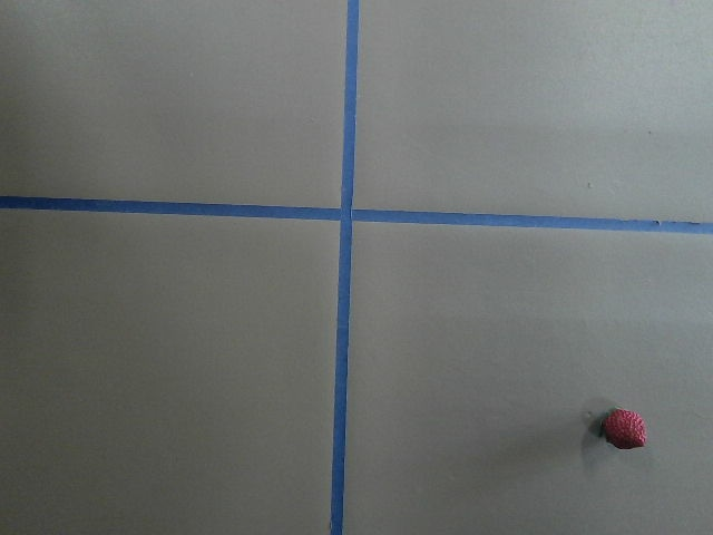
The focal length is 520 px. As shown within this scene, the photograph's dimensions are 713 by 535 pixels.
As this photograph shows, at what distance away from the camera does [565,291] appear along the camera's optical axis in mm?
436

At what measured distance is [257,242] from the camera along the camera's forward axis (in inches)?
16.88

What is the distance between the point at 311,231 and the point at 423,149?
11.7 cm

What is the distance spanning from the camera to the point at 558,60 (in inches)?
17.59

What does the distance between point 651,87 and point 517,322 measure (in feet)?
0.777

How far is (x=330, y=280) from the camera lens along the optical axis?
0.429m

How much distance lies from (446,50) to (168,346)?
13.37 inches

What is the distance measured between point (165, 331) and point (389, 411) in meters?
0.194

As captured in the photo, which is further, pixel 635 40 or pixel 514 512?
pixel 635 40

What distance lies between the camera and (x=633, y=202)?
44.3 cm

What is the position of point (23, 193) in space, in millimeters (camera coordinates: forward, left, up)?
(424, 273, 63)

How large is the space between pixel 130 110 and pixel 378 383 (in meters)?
0.305

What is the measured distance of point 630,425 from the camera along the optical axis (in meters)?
0.403

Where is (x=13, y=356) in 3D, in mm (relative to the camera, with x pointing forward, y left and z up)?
(417, 277, -69)

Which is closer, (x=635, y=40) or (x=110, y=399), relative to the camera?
(x=110, y=399)

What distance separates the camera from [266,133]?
43.4 cm

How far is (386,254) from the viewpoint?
1.417ft

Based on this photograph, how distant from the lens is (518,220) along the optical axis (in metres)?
0.438

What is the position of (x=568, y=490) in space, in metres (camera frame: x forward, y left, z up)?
(0.426, -0.174, -0.182)

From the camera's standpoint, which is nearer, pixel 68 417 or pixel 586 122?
pixel 68 417

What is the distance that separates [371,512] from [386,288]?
182mm
